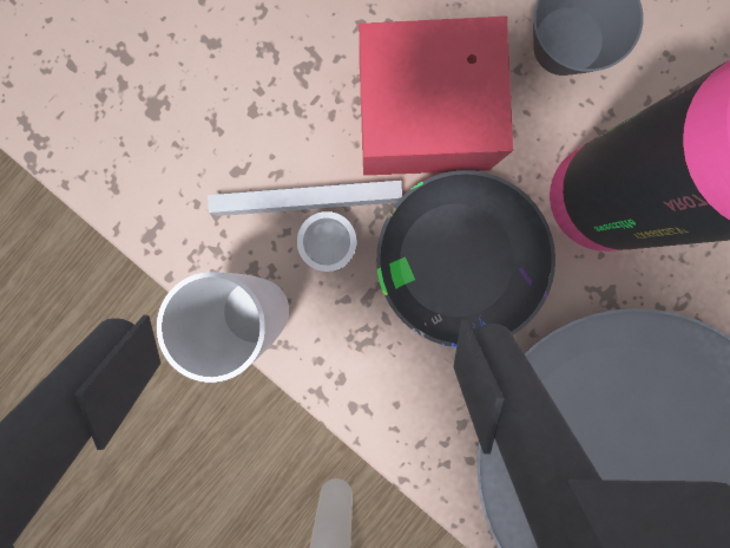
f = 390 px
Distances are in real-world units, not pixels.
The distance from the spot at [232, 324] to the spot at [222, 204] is 7 cm.
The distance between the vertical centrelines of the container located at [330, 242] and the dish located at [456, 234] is 7 cm.
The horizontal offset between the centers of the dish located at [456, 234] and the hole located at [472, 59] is 10 cm.
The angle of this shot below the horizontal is 90°.
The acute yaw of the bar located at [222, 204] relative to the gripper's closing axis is 5°.
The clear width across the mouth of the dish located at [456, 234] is 9 cm.
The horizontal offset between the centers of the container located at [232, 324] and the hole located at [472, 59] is 17 cm.
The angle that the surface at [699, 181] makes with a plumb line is 1°.
